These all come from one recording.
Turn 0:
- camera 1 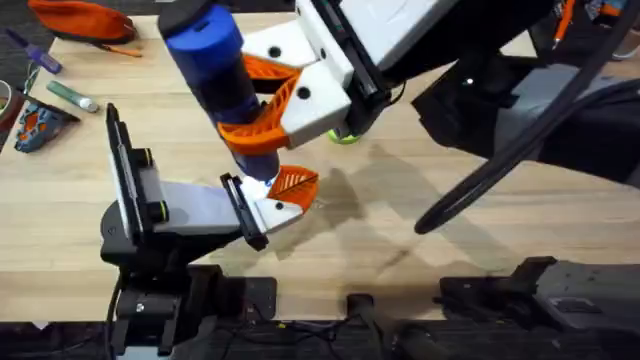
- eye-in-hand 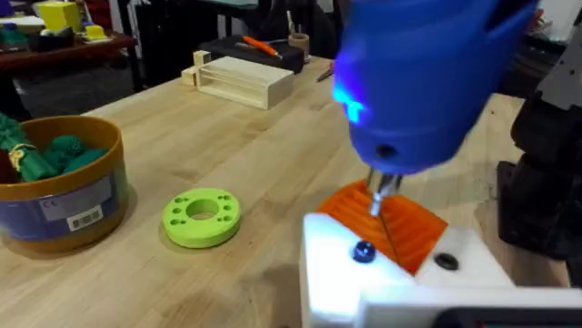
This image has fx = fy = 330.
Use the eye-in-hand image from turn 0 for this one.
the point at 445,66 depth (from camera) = 7.7 cm
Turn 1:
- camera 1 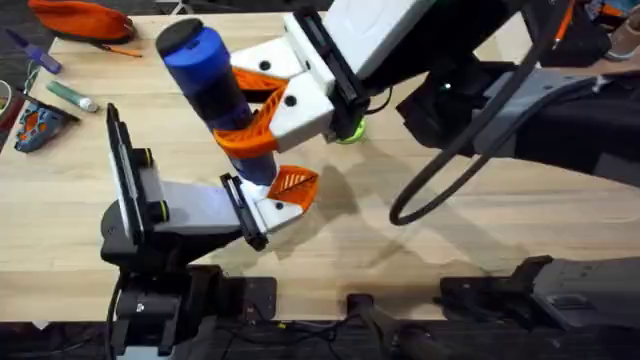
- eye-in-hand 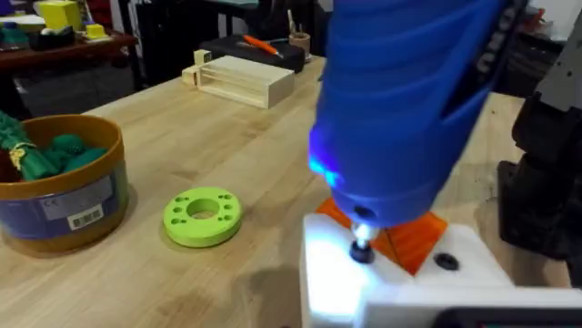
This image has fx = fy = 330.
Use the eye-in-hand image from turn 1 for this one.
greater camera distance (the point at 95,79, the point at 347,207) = The point at 95,79
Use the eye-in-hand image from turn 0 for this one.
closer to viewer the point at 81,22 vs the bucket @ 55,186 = The bucket @ 55,186
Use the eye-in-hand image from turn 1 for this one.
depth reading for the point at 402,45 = 9.0 cm
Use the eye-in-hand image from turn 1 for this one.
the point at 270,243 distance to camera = 37.5 cm
